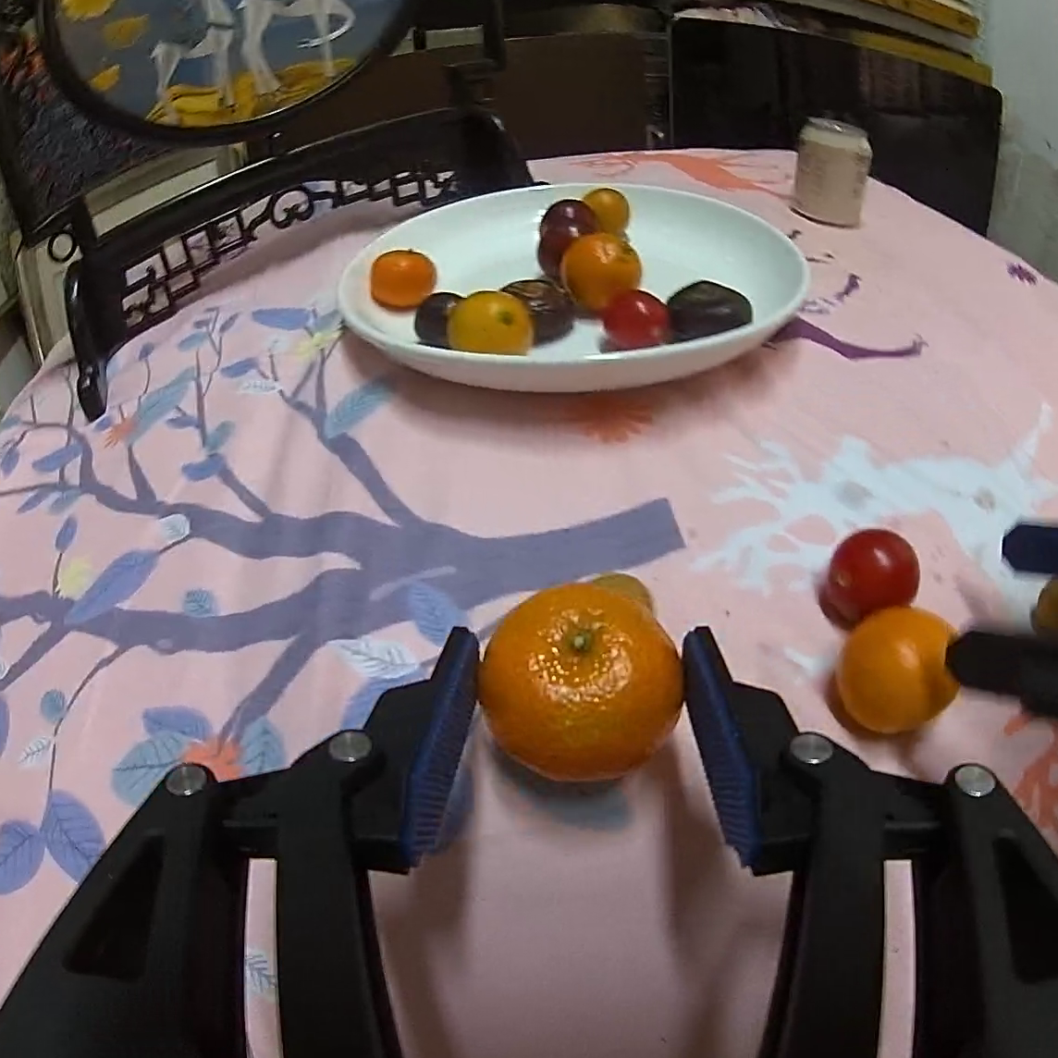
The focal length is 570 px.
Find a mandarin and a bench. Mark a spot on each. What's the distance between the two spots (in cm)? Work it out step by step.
Mandarin: at (581, 682), depth ≈ 10.7 cm
Bench: at (486, 500), depth ≈ 20.6 cm
Offset in the image plane ≈ 4.8 cm
Depth offset = 20.6 − 10.7 = 9.9 cm
Total distance = √(offset in the image plane² + depth offset²) = √(4.8² + 9.9²) = 11.0 cm
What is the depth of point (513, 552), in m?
0.189
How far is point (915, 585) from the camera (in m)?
0.151
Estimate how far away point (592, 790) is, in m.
0.135
